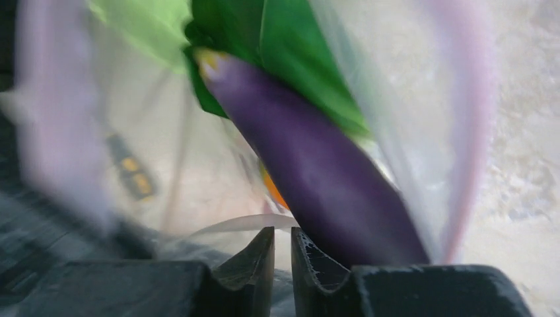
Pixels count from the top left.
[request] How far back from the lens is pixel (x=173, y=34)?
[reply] The depth of pixel (x=173, y=34) is 357 mm.
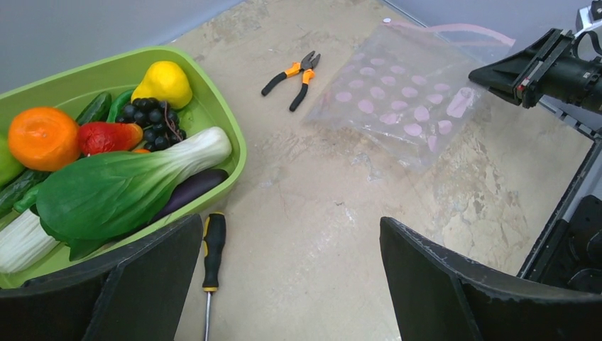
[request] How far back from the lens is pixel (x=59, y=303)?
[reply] The depth of pixel (x=59, y=303) is 61 mm.
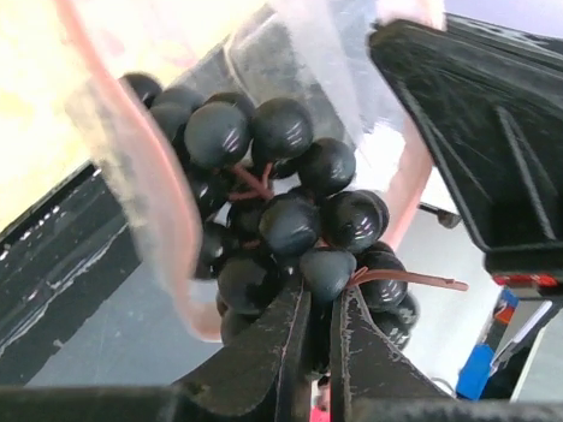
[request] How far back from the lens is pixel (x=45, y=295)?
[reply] The depth of pixel (x=45, y=295) is 440 mm.
